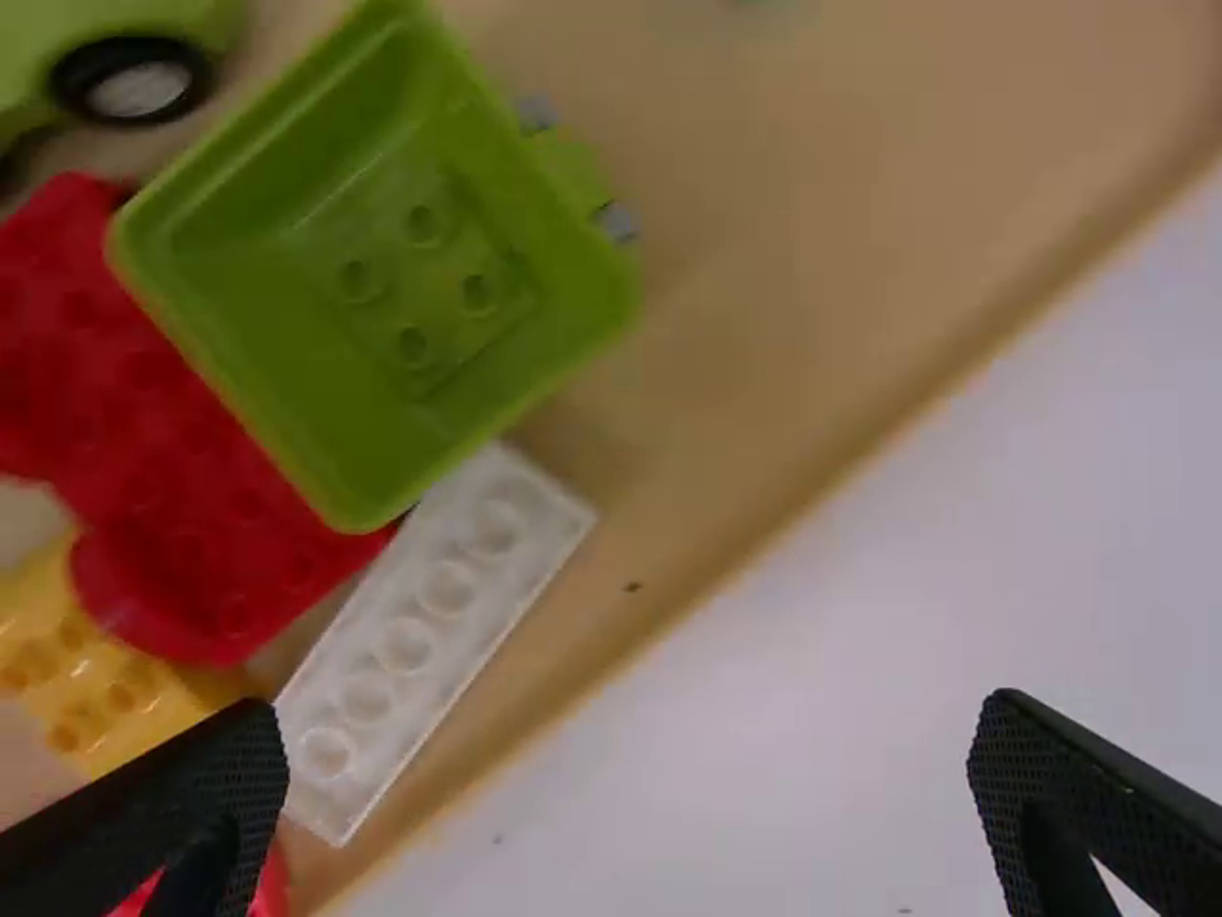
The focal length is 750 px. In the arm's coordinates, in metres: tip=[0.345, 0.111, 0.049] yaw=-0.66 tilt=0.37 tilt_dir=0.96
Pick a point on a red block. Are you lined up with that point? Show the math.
Red block: pixel (212, 497)
Where the gripper would land: (636, 586)
Offset right in the picture ~ -0.083 m
Offset up in the picture ~ 0.024 m
Picture right, in the arm's axes = (cos(yaw), sin(yaw)) = (cos(-0.66), sin(-0.66)) = (0.790, -0.613)
Picture up, in the arm's axes = (-sin(yaw), cos(yaw)) = (0.613, 0.790)
Move = offset right * picture right + offset up * picture up = -0.083 * (0.790, -0.613) + 0.024 * (0.613, 0.790) = (-0.051, 0.070) m
New position = tip + move = (0.345, 0.111) + (-0.051, 0.070) = (0.294, 0.181) m
Distance to move = sqrt((-0.051)**2 + 0.070**2) = 0.087 m
Lined up (within 0.02 m)? 0.087 >= 0.02, so no
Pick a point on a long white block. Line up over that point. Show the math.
Long white block: pixel (430, 619)
Where the gripper would land: (636, 586)
Offset right in the picture ~ -0.044 m
Offset up in the picture ~ -0.005 m
Picture right, in the arm's axes = (cos(yaw), sin(yaw)) = (cos(-0.66), sin(-0.66)) = (0.790, -0.613)
Picture up, in the arm's axes = (-sin(yaw), cos(yaw)) = (0.613, 0.790)
Move = offset right * picture right + offset up * picture up = -0.044 * (0.790, -0.613) + (-0.005) * (0.613, 0.790) = (-0.038, 0.023) m
New position = tip + move = (0.345, 0.111) + (-0.038, 0.023) = (0.307, 0.134) m
Distance to move = sqrt((-0.038)**2 + 0.023**2) = 0.044 m
Lined up to begin with (within 0.02 m)? 0.044 >= 0.02, so no
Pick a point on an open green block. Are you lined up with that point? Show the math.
Open green block: pixel (384, 287)
Where the gripper would land: (636, 586)
Offset right in the picture ~ -0.047 m
Offset up in the picture ~ 0.064 m
Picture right, in the arm's axes = (cos(yaw), sin(yaw)) = (cos(-0.66), sin(-0.66)) = (0.790, -0.613)
Picture up, in the arm's axes = (-sin(yaw), cos(yaw)) = (0.613, 0.790)
Move = offset right * picture right + offset up * picture up = -0.047 * (0.790, -0.613) + 0.064 * (0.613, 0.790) = (0.002, 0.079) m
New position = tip + move = (0.345, 0.111) + (0.002, 0.079) = (0.347, 0.190) m
Distance to move = sqrt(0.002**2 + 0.079**2) = 0.079 m
Lined up (within 0.02 m)? 0.079 >= 0.02, so no
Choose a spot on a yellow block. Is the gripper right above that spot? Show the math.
Yellow block: pixel (77, 677)
Where the gripper would land: (636, 586)
Offset right in the picture ~ -0.118 m
Offset up in the picture ~ -0.016 m
Picture right, in the arm's axes = (cos(yaw), sin(yaw)) = (cos(-0.66), sin(-0.66)) = (0.790, -0.613)
Picture up, in the arm's axes = (-sin(yaw), cos(yaw)) = (0.613, 0.790)
Move = offset right * picture right + offset up * picture up = -0.118 * (0.790, -0.613) + (-0.016) * (0.613, 0.790) = (-0.103, 0.060) m
New position = tip + move = (0.345, 0.111) + (-0.103, 0.060) = (0.242, 0.171) m
Distance to move = sqrt((-0.103)**2 + 0.060**2) = 0.119 m
Lined up (within 0.02 m)? 0.119 >= 0.02, so no
